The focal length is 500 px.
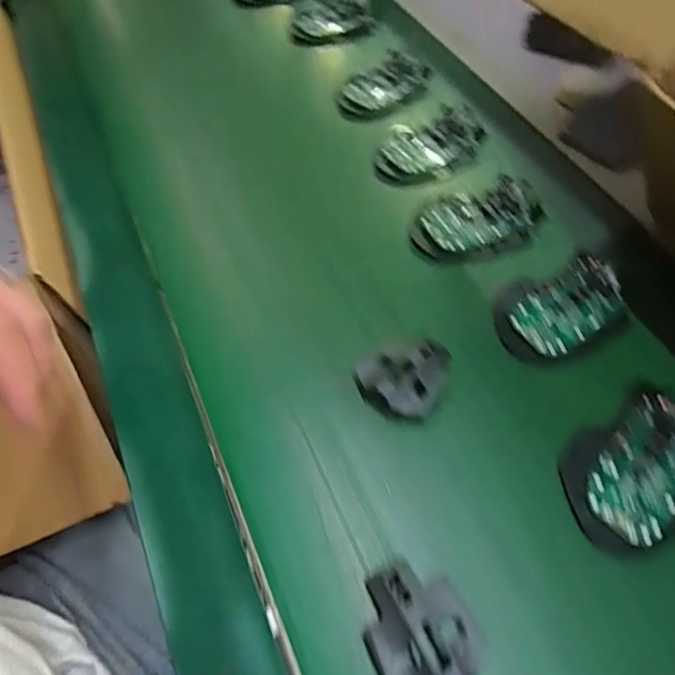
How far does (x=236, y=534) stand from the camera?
0.952ft

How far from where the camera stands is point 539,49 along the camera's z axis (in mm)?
563

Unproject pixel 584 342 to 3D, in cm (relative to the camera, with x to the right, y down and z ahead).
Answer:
(17.8, 0.3, 36.0)

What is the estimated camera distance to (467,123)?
47.2 cm

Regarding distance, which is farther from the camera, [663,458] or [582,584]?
[582,584]

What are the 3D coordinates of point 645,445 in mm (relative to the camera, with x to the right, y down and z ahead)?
(193, 68, 313)

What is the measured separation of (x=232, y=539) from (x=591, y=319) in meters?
0.290

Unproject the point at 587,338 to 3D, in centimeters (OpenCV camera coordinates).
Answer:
(18.0, 0.1, 36.1)

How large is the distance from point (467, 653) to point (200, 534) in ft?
0.510

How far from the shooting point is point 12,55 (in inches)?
27.40

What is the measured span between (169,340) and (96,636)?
22.0 centimetres

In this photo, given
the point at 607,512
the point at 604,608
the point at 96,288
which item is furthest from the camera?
the point at 96,288

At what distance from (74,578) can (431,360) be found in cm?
32.7

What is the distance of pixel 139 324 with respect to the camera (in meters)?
0.371

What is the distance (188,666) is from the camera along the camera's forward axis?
0.853 ft

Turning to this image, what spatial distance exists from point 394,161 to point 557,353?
224 millimetres

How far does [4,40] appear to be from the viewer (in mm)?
666

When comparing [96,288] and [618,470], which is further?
[96,288]

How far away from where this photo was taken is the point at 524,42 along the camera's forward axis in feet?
1.872

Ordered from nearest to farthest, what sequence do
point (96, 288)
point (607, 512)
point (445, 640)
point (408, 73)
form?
point (445, 640), point (607, 512), point (96, 288), point (408, 73)

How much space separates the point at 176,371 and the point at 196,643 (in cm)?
16.6

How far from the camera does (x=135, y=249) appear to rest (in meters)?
0.396
